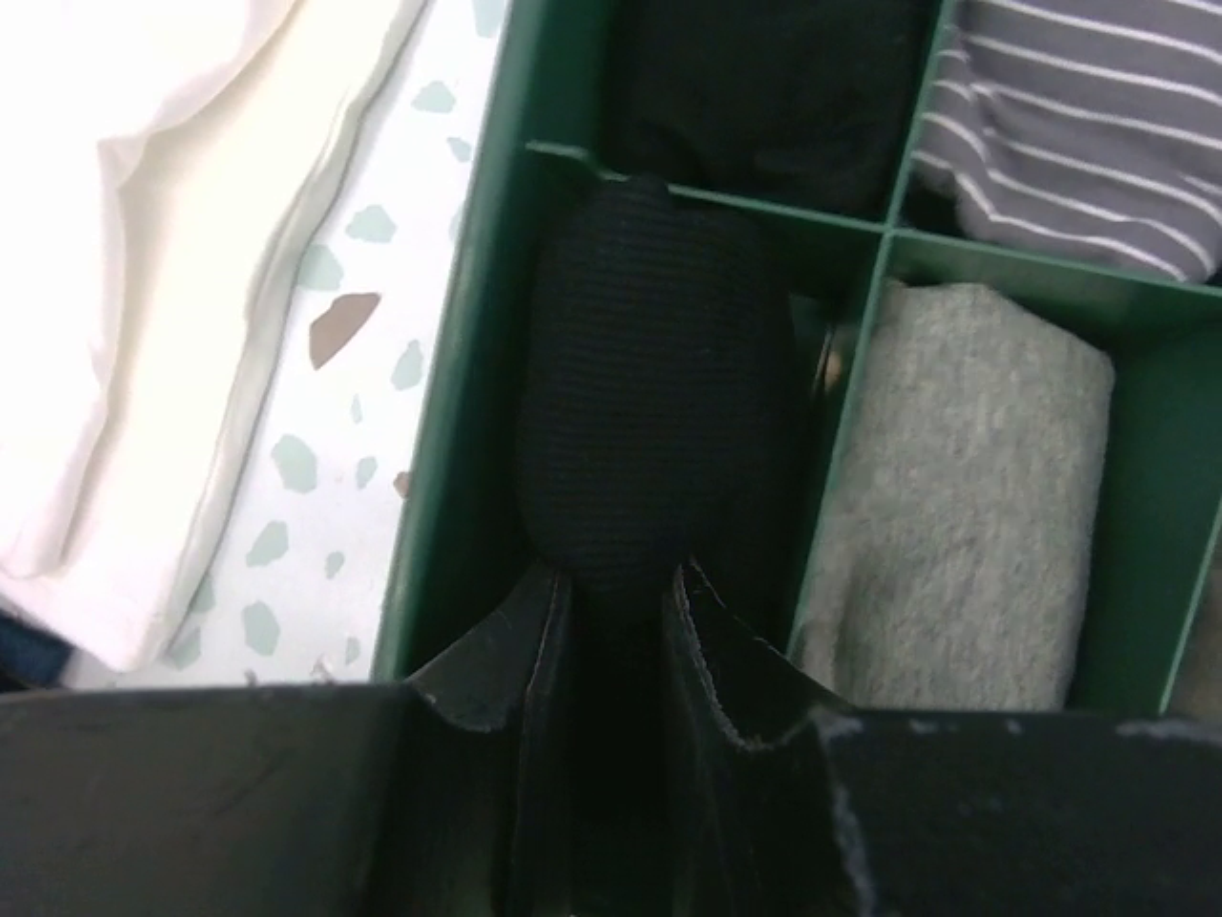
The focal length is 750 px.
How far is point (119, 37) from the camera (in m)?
0.188
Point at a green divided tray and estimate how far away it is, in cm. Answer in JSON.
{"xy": [449, 497], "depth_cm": 12.3}
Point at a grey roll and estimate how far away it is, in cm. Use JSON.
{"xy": [967, 497], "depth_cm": 13.1}
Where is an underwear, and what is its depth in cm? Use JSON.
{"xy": [661, 383], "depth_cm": 11.8}
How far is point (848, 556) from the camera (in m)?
0.139
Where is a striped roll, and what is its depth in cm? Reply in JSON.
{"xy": [1091, 115], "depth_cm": 12.4}
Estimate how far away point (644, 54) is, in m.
0.133
